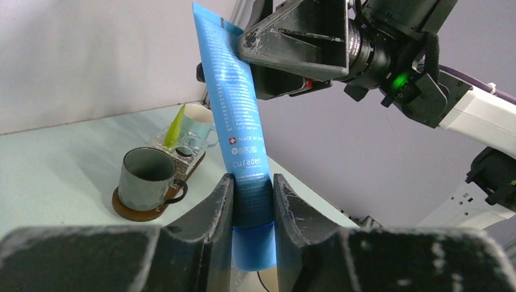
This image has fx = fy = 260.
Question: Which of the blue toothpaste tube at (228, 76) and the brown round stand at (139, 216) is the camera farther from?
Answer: brown round stand

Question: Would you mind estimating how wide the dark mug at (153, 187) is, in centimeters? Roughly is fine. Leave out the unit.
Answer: 10

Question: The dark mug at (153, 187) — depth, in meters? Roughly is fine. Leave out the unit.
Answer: 0.44

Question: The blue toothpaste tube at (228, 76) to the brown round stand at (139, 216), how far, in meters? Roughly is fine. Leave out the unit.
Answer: 0.42

